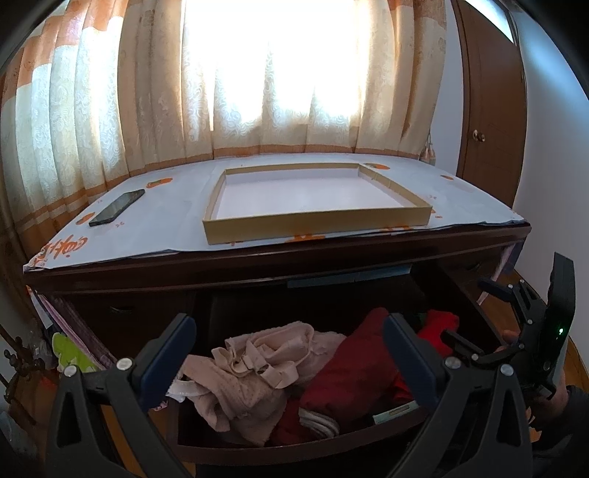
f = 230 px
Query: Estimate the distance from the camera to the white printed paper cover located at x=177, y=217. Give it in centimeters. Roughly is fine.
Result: 29 centimeters
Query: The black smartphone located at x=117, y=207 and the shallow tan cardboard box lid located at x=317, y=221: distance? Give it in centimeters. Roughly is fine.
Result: 38 centimeters
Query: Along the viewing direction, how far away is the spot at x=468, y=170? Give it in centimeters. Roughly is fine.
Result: 81 centimeters
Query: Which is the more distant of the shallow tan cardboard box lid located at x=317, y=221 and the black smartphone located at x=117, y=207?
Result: the black smartphone
